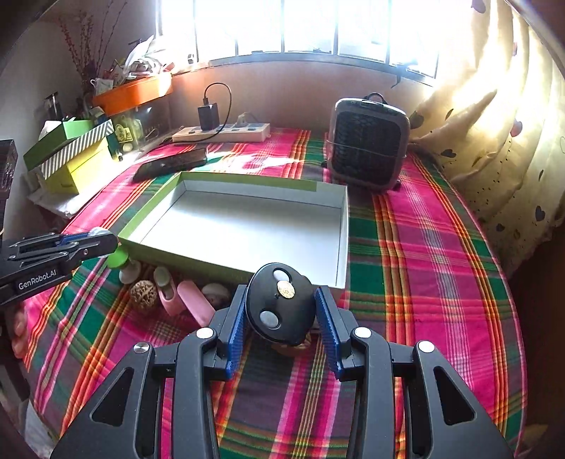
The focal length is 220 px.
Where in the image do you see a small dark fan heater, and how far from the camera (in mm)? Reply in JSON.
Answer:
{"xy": [367, 141], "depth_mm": 267}

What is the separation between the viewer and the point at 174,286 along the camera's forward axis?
0.176 m

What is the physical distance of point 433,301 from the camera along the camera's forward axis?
179mm

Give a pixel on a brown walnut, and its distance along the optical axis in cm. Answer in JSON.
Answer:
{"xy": [143, 290], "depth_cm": 16.6}

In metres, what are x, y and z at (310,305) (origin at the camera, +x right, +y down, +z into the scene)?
(0.016, 0.038, 0.115)

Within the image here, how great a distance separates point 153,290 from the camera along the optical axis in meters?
0.170

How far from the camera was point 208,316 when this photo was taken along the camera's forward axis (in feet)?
0.519

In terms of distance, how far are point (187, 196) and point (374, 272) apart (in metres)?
0.277

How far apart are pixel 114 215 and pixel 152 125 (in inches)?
16.68

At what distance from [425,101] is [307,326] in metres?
0.559

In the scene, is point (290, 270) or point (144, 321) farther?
point (144, 321)

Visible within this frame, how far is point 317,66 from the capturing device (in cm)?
42.9

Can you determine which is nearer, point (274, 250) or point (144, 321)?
point (144, 321)

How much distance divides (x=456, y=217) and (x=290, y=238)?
0.291 meters

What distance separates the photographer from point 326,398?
0.127 m

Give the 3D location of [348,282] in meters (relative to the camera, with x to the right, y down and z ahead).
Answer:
(0.066, 0.045, 0.201)

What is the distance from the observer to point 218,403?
0.406 ft

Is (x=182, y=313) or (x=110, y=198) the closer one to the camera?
(x=182, y=313)

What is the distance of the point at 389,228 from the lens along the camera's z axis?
0.836 feet
